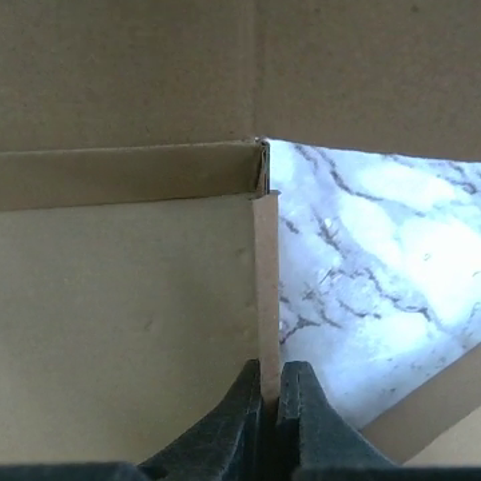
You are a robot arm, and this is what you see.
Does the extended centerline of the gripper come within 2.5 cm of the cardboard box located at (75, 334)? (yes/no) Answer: no
